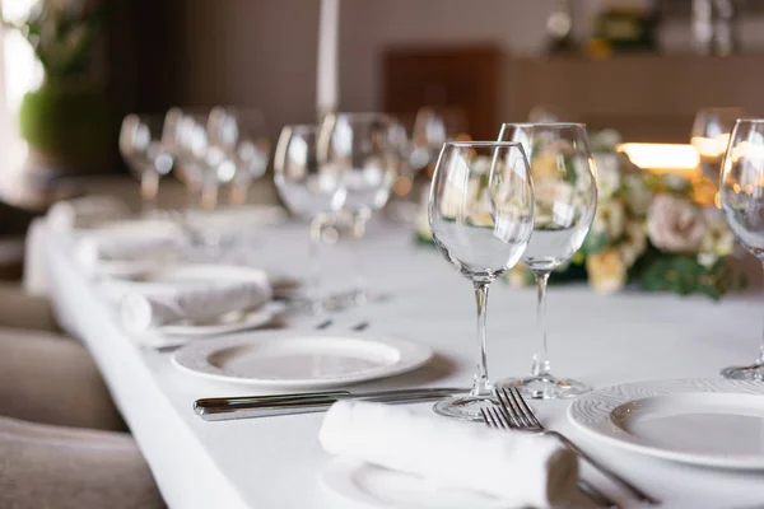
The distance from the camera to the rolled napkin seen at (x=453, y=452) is 1000 millimetres.
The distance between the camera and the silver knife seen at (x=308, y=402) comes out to 1219 millimetres.
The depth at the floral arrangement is 1784 millimetres.
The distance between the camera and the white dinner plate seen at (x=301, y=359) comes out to 1399 millimetres.
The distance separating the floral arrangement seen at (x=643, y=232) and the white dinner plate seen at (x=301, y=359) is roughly 545 millimetres.
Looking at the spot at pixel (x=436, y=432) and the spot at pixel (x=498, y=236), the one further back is the spot at pixel (x=498, y=236).
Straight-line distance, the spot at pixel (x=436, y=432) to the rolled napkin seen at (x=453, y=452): 20 millimetres.
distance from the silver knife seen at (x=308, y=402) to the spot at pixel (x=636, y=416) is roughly 251 millimetres
